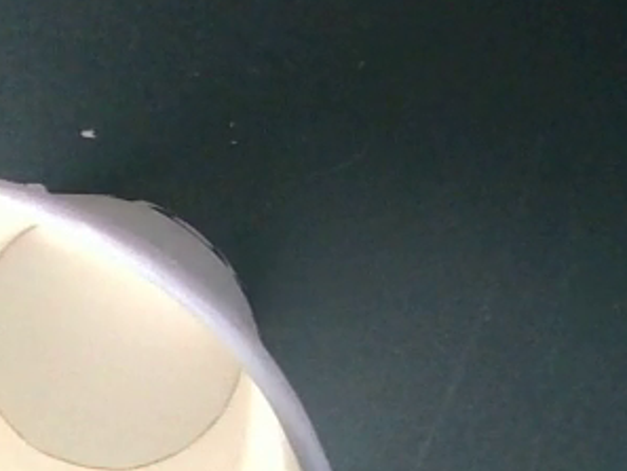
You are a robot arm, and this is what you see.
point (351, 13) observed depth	18 centimetres
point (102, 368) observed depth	18 centimetres
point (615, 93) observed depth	19 centimetres
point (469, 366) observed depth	19 centimetres
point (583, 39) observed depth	19 centimetres
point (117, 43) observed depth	18 centimetres
